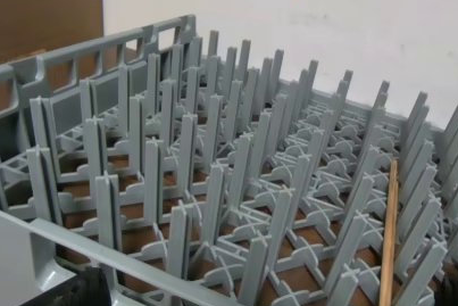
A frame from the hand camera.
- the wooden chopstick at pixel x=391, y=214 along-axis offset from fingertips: 238 millimetres
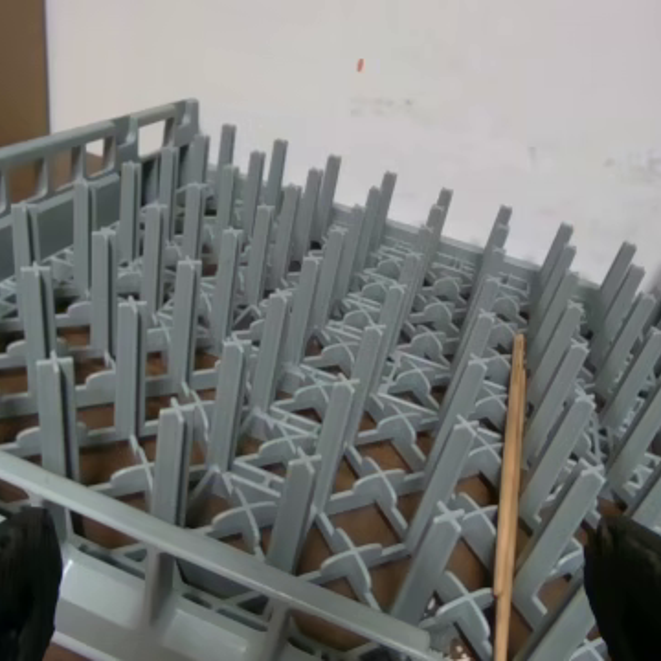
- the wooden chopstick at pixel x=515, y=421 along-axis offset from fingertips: 238 millimetres
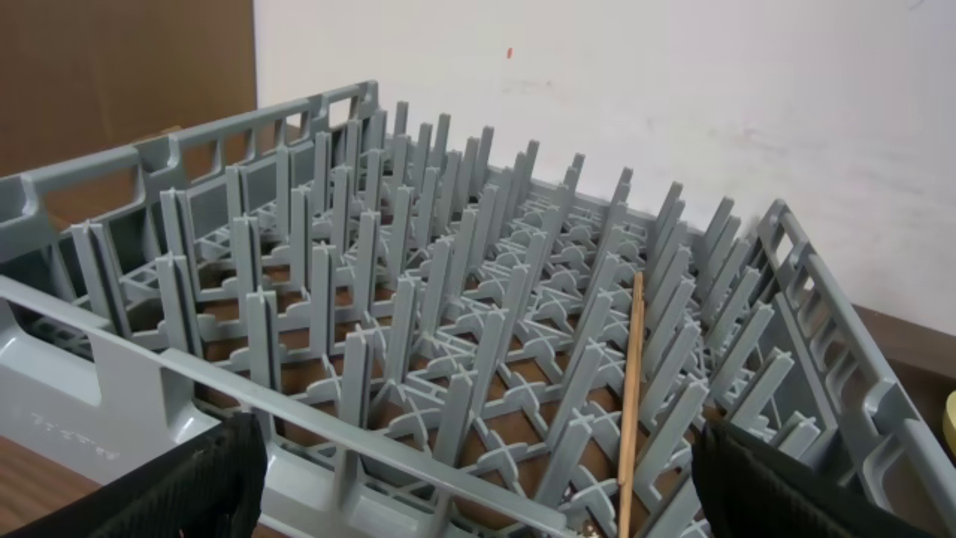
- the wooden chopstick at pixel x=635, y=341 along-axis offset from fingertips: 240 millimetres
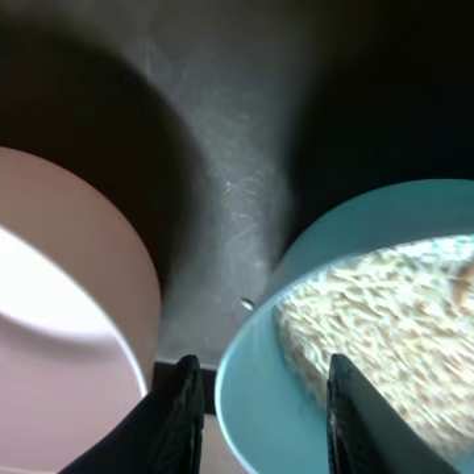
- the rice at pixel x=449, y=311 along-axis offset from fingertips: 47 millimetres
